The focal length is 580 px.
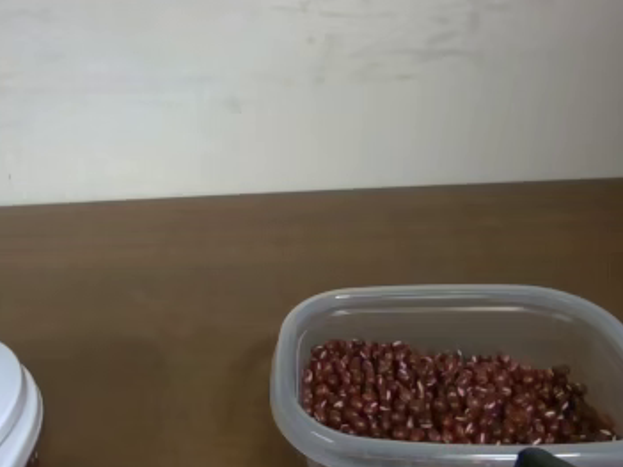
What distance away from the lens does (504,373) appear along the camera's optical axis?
0.993ft

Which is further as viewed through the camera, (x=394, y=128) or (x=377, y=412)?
(x=394, y=128)

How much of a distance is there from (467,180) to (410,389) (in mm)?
397

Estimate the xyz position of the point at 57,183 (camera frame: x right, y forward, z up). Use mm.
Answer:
(-289, 627, 57)

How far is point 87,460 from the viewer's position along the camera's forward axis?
30.5cm

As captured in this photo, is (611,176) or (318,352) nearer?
(318,352)

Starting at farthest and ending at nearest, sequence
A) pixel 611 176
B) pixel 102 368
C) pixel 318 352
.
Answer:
pixel 611 176
pixel 102 368
pixel 318 352

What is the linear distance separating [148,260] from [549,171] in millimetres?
419

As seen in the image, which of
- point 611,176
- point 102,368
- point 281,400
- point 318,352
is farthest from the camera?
point 611,176

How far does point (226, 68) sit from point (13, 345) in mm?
332

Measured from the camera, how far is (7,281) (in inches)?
19.10

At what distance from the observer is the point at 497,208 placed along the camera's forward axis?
1.906 ft

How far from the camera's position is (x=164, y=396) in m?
0.35

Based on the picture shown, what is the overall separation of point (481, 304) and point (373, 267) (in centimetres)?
17.9

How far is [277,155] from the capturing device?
61.8 centimetres

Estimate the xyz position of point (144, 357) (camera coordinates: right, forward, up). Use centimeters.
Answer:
(-11.6, 38.7, -8.7)

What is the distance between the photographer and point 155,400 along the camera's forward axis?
1.145 feet

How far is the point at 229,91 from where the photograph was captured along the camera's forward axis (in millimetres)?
586

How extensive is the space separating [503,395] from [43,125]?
528 mm

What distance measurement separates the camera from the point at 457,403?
0.28 meters

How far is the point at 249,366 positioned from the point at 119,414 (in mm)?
89

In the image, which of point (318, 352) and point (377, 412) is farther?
point (318, 352)

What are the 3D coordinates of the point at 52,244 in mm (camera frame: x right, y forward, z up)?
(-259, 547, -10)
